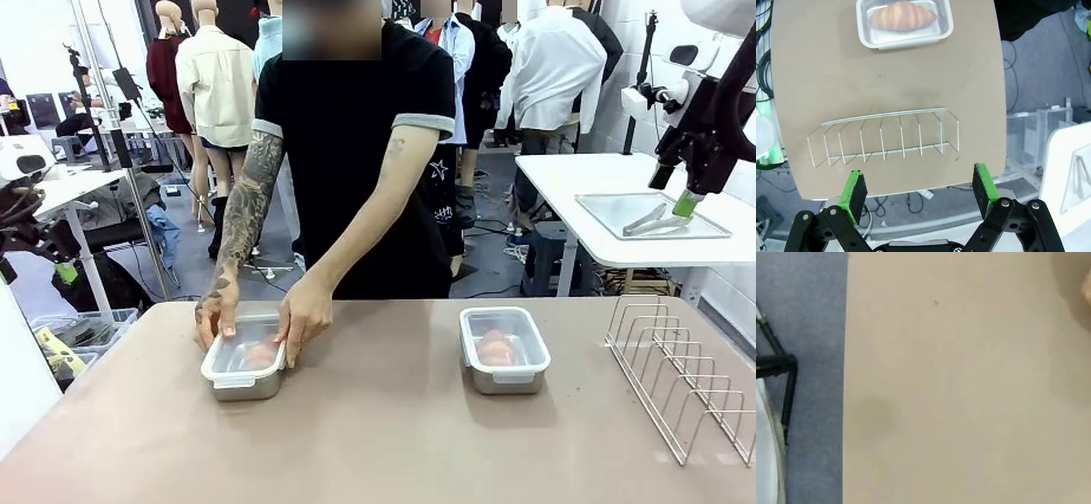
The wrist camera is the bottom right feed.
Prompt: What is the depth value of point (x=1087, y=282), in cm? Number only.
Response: 33.6

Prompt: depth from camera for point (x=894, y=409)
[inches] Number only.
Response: 14.8

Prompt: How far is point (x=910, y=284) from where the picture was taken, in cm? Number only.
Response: 36.7

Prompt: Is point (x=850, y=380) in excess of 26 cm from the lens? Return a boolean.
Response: True

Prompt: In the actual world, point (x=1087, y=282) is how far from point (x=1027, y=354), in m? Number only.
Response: 0.085

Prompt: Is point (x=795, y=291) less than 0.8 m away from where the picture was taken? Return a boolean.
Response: False

